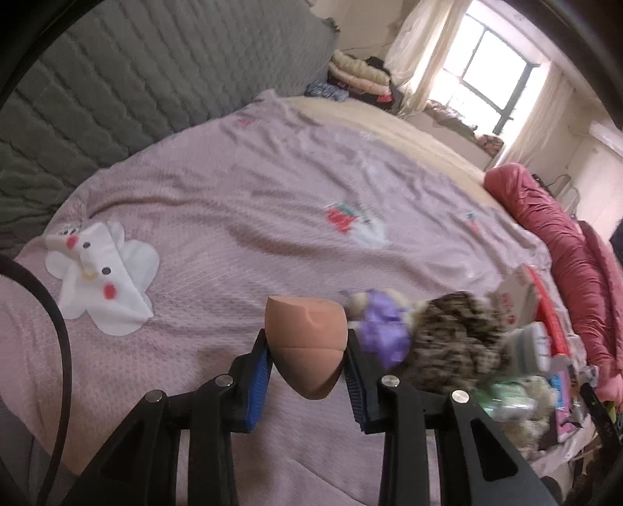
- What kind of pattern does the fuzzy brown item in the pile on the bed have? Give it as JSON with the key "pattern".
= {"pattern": "dark, leopard-like spots"}
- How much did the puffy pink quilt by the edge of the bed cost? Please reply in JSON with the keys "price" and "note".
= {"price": null, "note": "The photo doesn't show what the quilt cost, so I can't tell."}
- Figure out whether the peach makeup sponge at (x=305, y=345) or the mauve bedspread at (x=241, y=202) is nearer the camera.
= peach makeup sponge
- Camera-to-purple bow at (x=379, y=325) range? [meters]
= 0.162
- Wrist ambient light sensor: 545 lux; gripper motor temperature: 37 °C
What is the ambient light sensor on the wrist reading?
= 545 lux
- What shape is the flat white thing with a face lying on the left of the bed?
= A rounded star
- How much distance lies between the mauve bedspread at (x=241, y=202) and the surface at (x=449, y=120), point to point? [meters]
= 3.059
